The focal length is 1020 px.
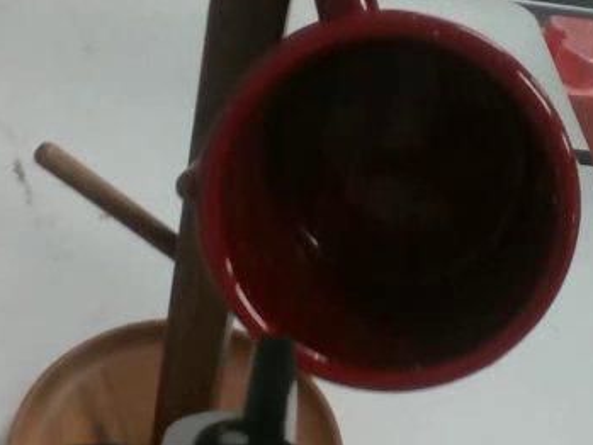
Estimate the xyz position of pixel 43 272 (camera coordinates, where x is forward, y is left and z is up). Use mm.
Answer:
(561, 135, -27)

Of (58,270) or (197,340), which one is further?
(58,270)

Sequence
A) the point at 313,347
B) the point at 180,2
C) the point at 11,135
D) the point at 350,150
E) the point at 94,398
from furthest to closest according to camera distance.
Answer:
1. the point at 180,2
2. the point at 11,135
3. the point at 94,398
4. the point at 350,150
5. the point at 313,347

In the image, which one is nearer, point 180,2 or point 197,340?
point 197,340

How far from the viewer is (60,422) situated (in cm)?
47.7

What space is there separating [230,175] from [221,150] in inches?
0.70

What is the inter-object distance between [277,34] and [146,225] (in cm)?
10.2

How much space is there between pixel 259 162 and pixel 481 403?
0.910 feet

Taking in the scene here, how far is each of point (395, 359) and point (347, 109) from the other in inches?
3.30

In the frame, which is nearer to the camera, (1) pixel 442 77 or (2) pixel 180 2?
(1) pixel 442 77

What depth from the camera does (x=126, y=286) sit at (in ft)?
1.846

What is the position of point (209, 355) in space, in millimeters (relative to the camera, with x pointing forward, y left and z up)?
(410, 34, -52)

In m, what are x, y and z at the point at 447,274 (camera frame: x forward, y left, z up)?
(0.324, -0.048, -0.016)

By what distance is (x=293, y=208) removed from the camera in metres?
0.328

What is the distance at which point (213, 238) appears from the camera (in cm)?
27.2

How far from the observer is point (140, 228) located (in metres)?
0.378

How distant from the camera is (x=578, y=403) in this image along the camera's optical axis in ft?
1.802

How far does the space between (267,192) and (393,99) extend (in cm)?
4.8

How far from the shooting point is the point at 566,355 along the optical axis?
1.882 ft

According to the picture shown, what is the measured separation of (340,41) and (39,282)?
1.114ft

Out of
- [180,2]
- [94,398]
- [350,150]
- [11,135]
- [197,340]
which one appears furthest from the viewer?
[180,2]

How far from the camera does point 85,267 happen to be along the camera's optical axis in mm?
568

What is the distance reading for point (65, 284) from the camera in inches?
21.93
